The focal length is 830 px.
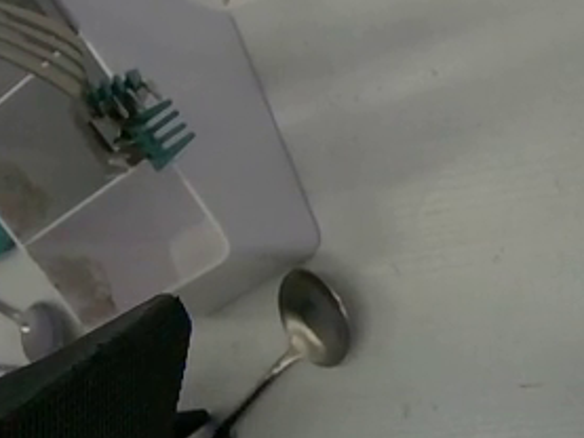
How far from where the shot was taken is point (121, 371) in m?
0.123

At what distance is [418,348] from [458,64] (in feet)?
0.438

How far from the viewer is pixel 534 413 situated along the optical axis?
13.88 inches

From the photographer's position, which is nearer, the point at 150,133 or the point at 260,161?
the point at 150,133

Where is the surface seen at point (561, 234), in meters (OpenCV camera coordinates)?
(0.116, 0.007, 0.346)

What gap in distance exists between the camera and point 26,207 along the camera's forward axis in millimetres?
410

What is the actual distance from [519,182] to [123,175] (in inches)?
6.65

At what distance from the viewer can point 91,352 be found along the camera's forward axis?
0.118 m

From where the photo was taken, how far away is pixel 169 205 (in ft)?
1.329

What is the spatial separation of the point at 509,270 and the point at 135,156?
0.164 metres

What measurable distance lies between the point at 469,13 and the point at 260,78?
4.76 inches

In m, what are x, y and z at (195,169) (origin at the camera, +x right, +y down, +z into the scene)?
(-0.040, -0.021, 0.364)

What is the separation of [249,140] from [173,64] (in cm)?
5.0

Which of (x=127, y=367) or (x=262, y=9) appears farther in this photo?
(x=262, y=9)

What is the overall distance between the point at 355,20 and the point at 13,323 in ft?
0.962

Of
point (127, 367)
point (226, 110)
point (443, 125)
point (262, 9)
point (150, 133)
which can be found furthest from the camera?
point (262, 9)

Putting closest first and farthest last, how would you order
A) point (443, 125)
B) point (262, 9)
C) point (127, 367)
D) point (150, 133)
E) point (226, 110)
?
point (127, 367)
point (150, 133)
point (443, 125)
point (226, 110)
point (262, 9)

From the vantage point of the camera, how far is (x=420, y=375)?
38.5 centimetres

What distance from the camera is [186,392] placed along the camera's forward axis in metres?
0.466

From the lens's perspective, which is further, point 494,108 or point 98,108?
point 494,108

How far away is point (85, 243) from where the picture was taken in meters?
0.416

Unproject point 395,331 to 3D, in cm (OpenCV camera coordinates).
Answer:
(4.9, 5.3, 39.3)

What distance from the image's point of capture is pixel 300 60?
1.399 ft
